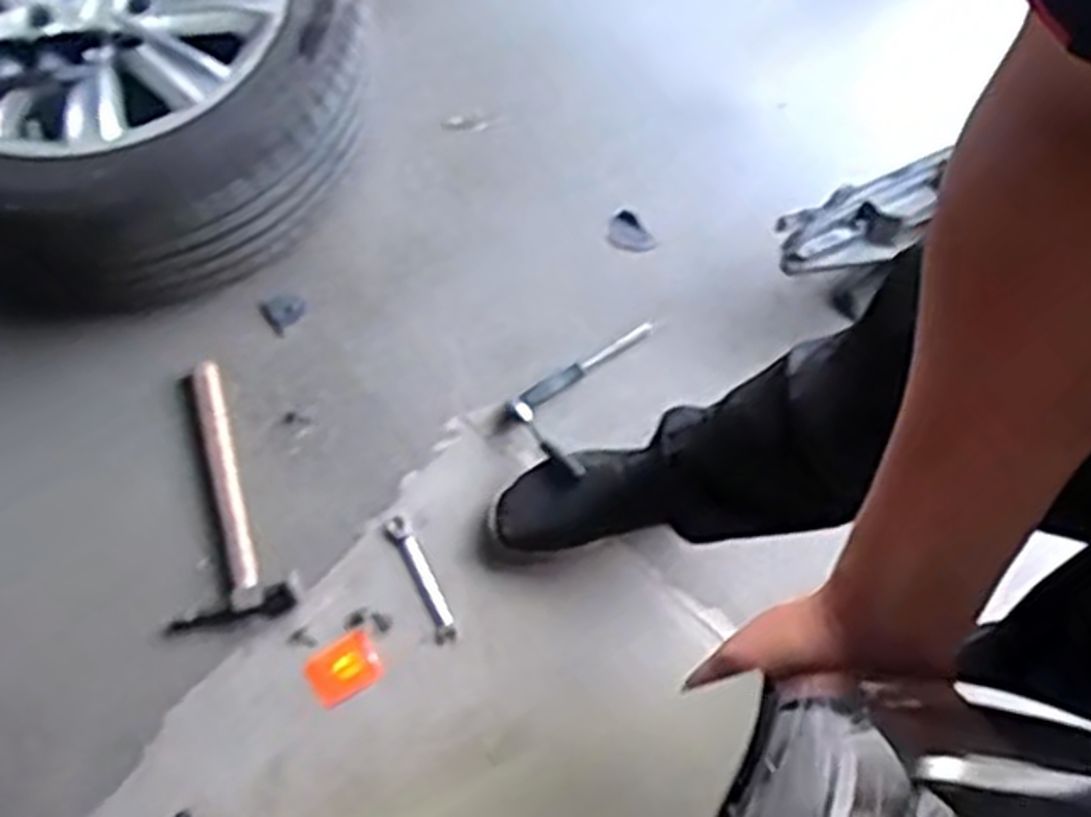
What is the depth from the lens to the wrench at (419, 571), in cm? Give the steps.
Edge pixels: (391, 516), (452, 641)
Actual span across the line of sight ≈ 15.9 cm
Span in pixels = √((452 - 391)² + (641 - 516)²) = 139 px
Focal length ≈ 1100 px
Depth = focal length × actual span / span in pixels = 1100 × 15.9 / 139 = 125.8 cm
